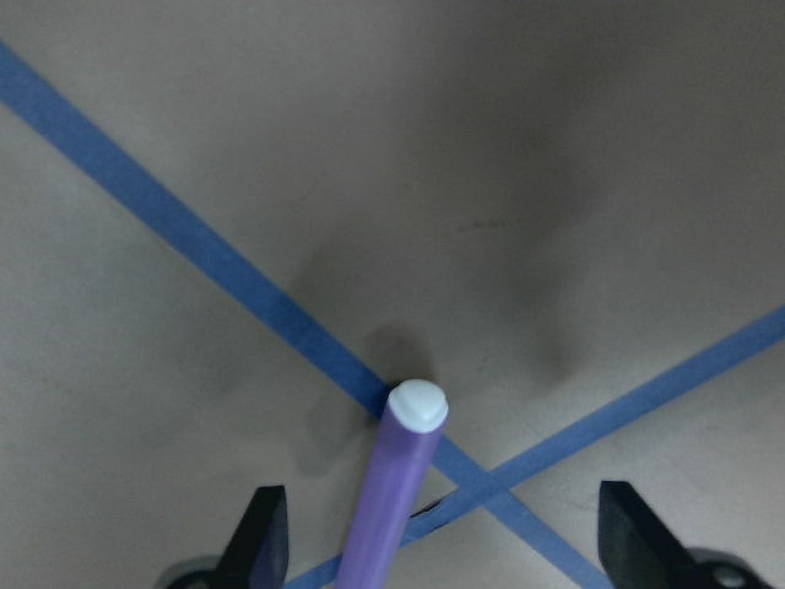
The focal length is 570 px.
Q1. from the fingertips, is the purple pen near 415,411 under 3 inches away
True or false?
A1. true

